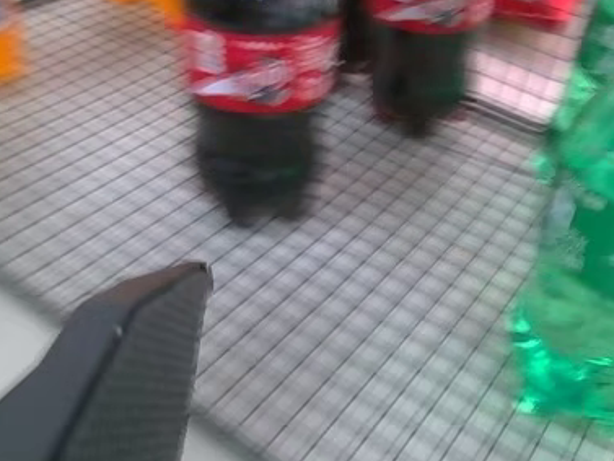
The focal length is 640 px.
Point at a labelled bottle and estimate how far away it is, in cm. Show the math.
Pixel: (263, 2)
Endpoints: (186, 38), (337, 38)
Apparent size = 337 - 186 = 151 px
Actual size ≈ 6.1 cm
Distance = focal length * actual size / apparent size = 640 * 6.1 / 151 = 25.9 cm
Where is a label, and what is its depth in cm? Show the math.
Pixel: (240, 72)
Endpoints: (187, 65), (334, 67)
Apparent size = sqrt((334 - 187)^2 + (67 - 65)^2) = 147 px
Actual size ≈ 6.0 cm
Distance = focal length * actual size / apparent size = 640 * 6.0 / 147 = 26.1 cm
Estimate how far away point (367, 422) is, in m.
0.238
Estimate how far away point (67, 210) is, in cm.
30.2
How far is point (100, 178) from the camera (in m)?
0.323
